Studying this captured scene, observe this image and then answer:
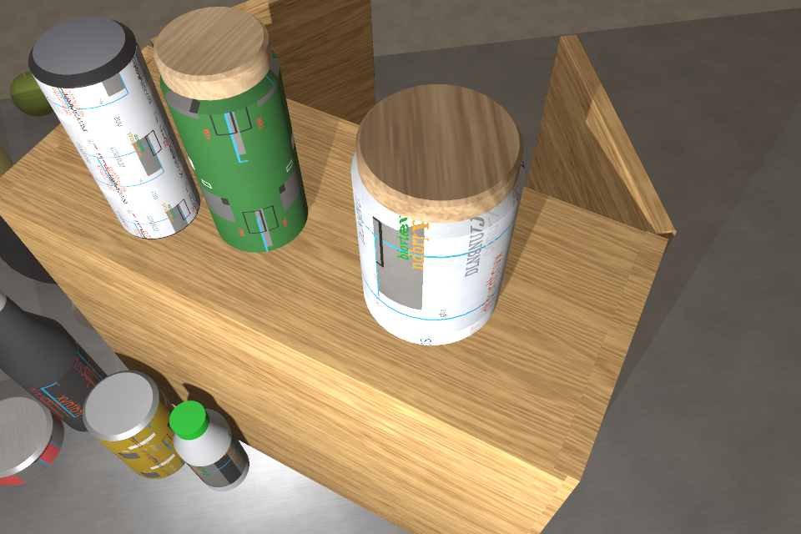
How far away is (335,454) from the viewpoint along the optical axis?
53.5 centimetres

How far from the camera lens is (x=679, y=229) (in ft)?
2.730

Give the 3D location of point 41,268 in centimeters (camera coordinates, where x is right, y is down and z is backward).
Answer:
(-42.9, 0.1, -79.3)

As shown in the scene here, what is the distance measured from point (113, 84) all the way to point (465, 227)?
0.621ft

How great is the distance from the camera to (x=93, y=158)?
365mm

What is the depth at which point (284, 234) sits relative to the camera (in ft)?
1.352

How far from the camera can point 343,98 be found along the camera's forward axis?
2.301 feet

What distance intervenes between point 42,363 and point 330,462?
26.6 cm

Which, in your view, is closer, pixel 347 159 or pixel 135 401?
pixel 347 159

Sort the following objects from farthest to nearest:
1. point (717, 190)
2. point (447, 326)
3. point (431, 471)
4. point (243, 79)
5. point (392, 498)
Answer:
1. point (717, 190)
2. point (392, 498)
3. point (431, 471)
4. point (447, 326)
5. point (243, 79)

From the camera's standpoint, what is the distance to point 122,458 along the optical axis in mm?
613

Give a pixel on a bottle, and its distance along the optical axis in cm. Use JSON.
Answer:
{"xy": [209, 445], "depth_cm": 57.4}

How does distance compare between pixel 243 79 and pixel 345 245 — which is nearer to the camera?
pixel 243 79

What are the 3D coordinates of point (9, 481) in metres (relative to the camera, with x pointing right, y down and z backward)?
(-0.383, 0.210, -0.650)

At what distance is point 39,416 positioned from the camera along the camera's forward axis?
66.7 cm

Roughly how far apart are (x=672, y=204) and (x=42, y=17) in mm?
2039

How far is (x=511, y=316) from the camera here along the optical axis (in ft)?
1.304

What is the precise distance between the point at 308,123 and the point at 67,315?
0.456m

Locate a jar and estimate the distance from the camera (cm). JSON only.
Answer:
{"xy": [435, 209], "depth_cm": 28.2}
